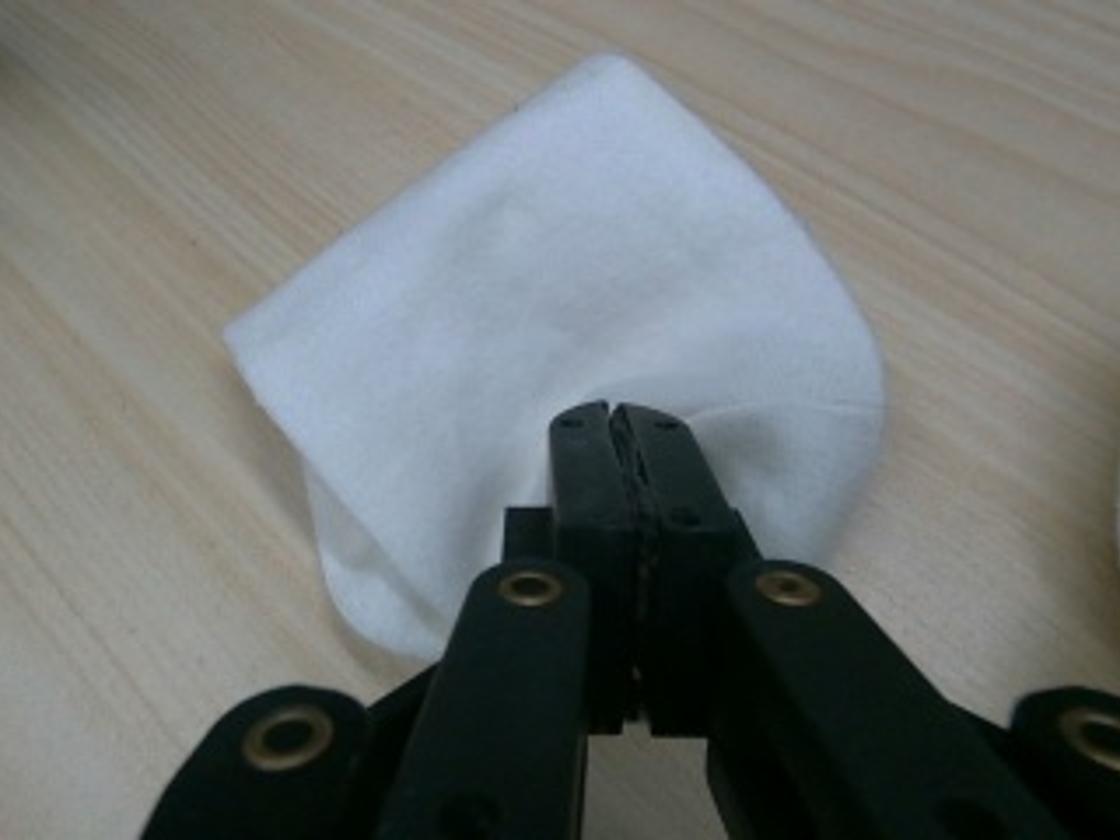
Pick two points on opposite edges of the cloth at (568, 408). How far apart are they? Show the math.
True span ≈ 8.1 cm
Opposite edges: (328, 580), (806, 238)
Apparent span = √((806 − 328)² + (580 − 238)²) = 588 px
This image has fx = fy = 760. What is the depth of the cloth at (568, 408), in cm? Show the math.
Distance = focal length × true span / apparent span = 760 × 8.1 / 588 = 10.5 cm
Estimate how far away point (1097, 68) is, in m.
0.16
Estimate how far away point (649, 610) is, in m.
0.07
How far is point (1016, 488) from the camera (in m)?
0.12
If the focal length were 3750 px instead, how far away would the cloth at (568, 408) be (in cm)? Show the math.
Distance = focal length × true span / apparent span = 3750 × 8.1 / 588 = 51.7 cm
